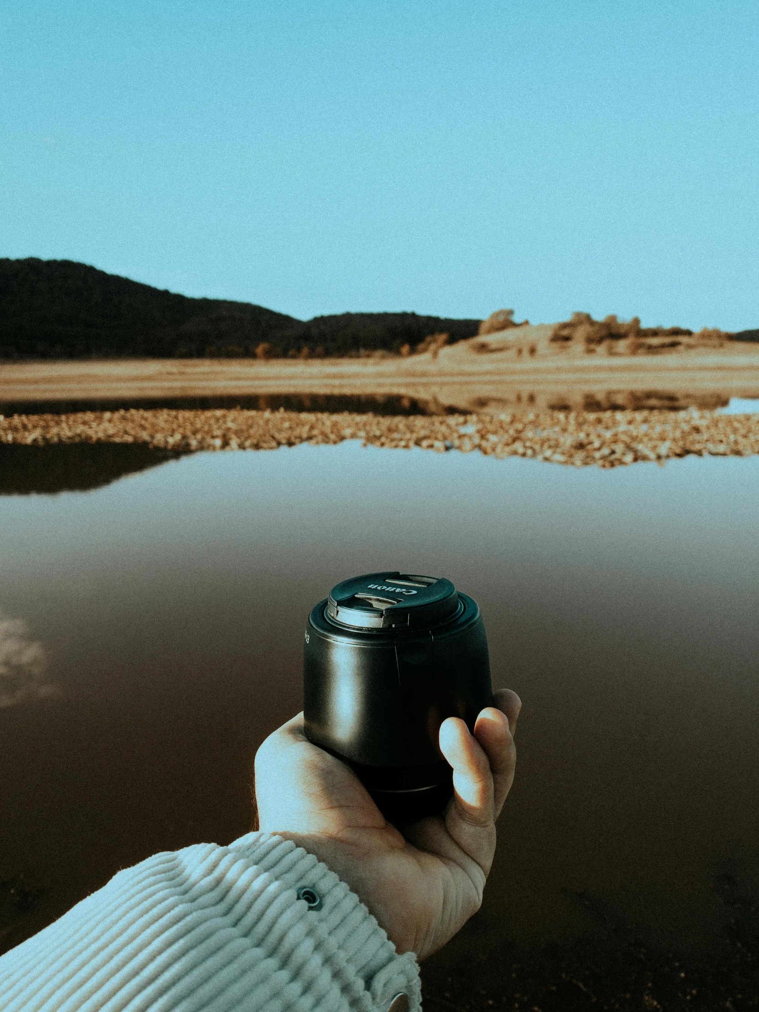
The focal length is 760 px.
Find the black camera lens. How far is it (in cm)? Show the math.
Location: (395, 682)
Edges: (392, 571), (399, 824)
Size in pixels = √((399 - 392)² + (824 - 571)²) = 253 px
True size ≈ 9.7 cm
Depth = focal length · true size / size in pixels = 760 · 9.7 / 253 = 29.1 cm
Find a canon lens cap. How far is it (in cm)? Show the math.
Location: (392, 601)
Edges: (327, 604), (457, 598)
Size in pixels = √((457 - 327)² + (604 - 598)²) = 130 px
True size ≈ 5.1 cm
Depth = focal length · true size / size in pixels = 760 · 5.1 / 130 = 29.8 cm
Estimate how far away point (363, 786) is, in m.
0.307
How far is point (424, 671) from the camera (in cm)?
28.1
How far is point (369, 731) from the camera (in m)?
0.290
